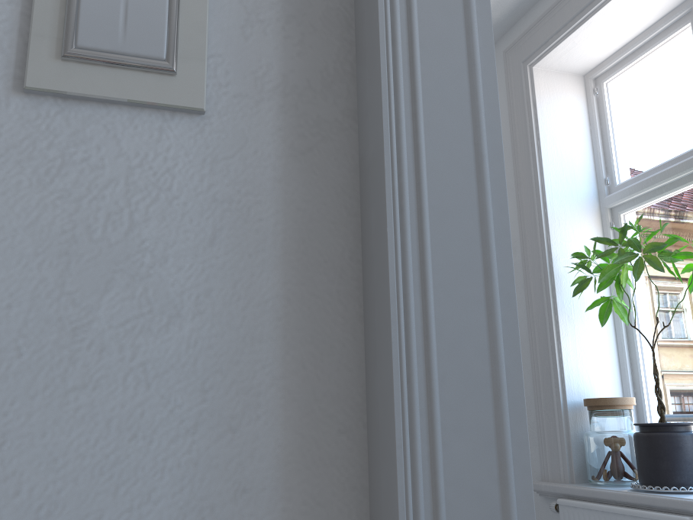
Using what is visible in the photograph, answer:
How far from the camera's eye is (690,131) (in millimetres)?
2791

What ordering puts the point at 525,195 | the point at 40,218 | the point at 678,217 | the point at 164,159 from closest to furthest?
the point at 40,218 < the point at 164,159 < the point at 678,217 < the point at 525,195

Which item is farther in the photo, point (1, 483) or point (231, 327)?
point (231, 327)

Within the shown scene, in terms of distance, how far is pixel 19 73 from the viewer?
460mm

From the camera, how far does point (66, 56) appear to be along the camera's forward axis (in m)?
0.46

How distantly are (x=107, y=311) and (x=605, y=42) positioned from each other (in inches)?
122

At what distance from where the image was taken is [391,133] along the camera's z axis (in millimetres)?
489

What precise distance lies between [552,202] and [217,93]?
2.80m

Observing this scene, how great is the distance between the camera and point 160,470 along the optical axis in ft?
1.41

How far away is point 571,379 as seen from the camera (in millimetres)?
2916

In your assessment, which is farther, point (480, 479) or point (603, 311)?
point (603, 311)

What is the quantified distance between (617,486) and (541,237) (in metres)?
1.08

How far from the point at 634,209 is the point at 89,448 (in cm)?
302

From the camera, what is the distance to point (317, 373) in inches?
18.9

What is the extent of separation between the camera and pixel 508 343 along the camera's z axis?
0.49m

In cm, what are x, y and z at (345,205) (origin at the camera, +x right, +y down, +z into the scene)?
(0, -4, 52)

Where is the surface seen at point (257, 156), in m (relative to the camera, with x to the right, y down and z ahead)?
(-0.07, -0.08, 0.50)

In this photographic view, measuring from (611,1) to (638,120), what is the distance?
565 mm

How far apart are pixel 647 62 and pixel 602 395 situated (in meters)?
1.49

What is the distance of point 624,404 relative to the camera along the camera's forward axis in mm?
2704

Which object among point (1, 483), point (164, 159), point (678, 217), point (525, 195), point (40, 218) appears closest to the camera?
point (1, 483)

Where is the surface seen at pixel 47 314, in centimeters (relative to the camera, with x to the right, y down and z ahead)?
(-19, 4, 43)

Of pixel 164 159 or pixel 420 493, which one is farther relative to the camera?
pixel 164 159
